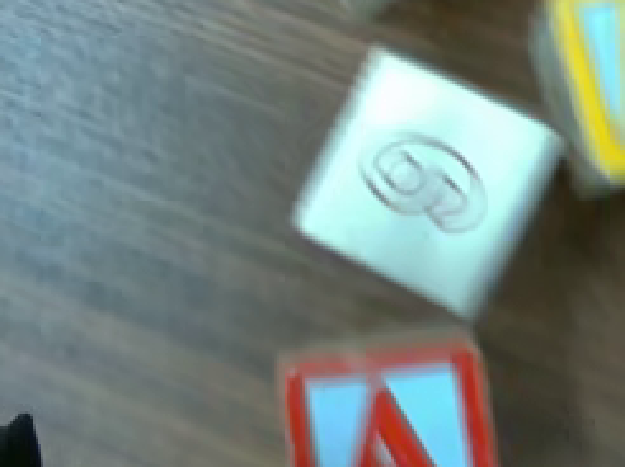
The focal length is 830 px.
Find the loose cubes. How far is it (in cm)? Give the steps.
Position in the image: (428, 184)
Endpoints: (333, 135), (524, 230)
Size in pixels = √((524 − 333)² + (230 − 135)²) = 213 px
True size ≈ 3.2 cm
Depth = focal length × true size ÷ size in pixels = 830 × 3.2 ÷ 213 = 12.5 cm
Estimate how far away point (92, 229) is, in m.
0.160
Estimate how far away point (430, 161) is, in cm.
12.2
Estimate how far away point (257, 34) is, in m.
0.159
